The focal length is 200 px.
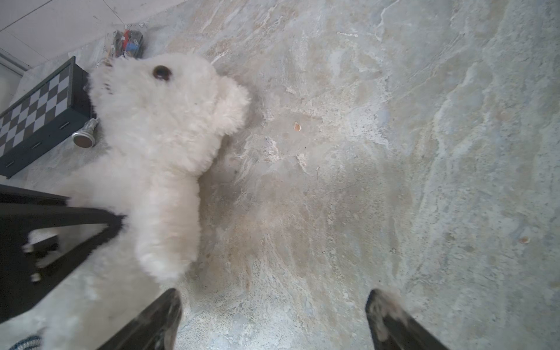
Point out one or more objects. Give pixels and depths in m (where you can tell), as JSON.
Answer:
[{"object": "folded chessboard", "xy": [33, 112]}, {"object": "bear", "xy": [158, 130], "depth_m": 0.179}]

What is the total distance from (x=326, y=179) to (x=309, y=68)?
0.14 meters

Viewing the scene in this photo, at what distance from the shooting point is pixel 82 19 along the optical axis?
454mm

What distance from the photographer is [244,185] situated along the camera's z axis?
0.23 m

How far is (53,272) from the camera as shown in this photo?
137 mm

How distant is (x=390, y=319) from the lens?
0.248 feet

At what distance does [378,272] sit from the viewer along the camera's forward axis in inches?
6.46

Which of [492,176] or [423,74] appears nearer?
[492,176]

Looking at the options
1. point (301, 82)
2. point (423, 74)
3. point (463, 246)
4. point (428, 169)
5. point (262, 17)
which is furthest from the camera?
point (262, 17)

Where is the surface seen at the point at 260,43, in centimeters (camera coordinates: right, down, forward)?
(-1.3, -19.6, 28.4)

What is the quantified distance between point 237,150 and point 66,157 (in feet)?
1.16

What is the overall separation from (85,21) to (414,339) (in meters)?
0.74

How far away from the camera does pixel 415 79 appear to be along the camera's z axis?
19.8 centimetres

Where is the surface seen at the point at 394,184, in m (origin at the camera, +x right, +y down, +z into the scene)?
(0.113, -0.003, 0.179)

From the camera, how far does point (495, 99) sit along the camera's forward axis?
17.2cm

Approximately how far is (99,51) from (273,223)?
0.55m

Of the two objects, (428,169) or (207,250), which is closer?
(428,169)

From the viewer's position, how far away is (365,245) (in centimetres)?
17.3
